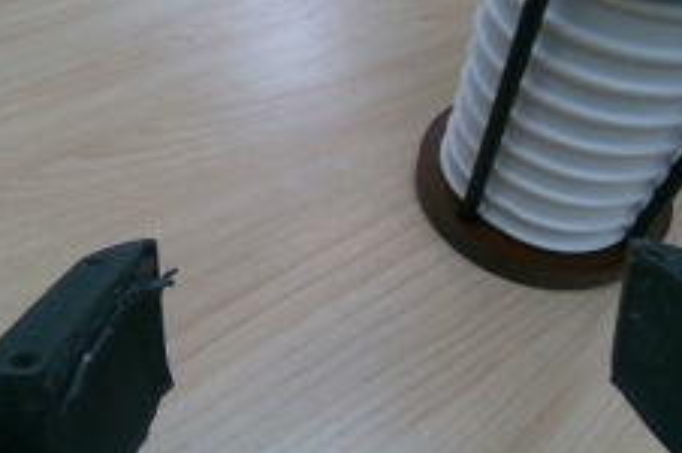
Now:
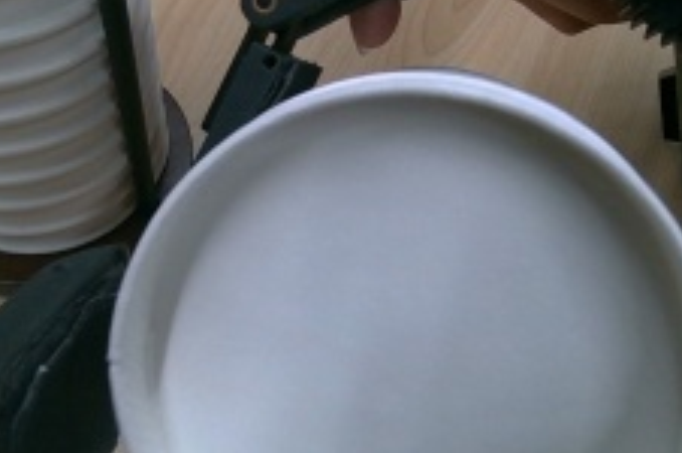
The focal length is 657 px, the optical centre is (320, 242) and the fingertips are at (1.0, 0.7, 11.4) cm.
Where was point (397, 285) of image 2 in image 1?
out of view
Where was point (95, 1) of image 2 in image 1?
out of view
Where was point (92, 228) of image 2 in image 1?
[583, 240]
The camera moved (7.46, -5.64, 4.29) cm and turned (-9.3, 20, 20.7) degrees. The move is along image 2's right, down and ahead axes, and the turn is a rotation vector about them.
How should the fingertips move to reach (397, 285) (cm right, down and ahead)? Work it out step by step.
Same point in image 1: out of view, so can't triangulate
Depth ≈ 7.4 cm
Right of the camera = (x − centre x) × depth / focal length = (397 − 320) × 7.4 / 657 = 0.9 cm
Down from the camera = (y − centre y) × depth / focal length = (285 − 242) × 7.4 / 657 = 0.5 cm
Offset = (right, down, depth) − fingertips = (0.9, 0.5, 7.4) − (1.0, 0.7, 11.4) = (-0.1, -0.2, -4.0) cm
Is that point where the fingertips would close? maybe
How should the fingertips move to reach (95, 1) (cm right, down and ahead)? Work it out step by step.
Same point in image 1: out of view, so can't triangulate
Depth ≈ 15.5 cm
Right of the camera = (x − centre x) × depth / focal length = (95 − 320) × 15.5 / 657 = -5.3 cm
Down from the camera = (y − centre y) × depth / focal length = (1 − 242) × 15.5 / 657 = -5.7 cm
Offset = (right, down, depth) − fingertips = (-5.3, -5.7, 15.5) − (1.0, 0.7, 11.4) = (-6.3, -6.4, 4.1) cm
Is that point where the fingertips would close? no
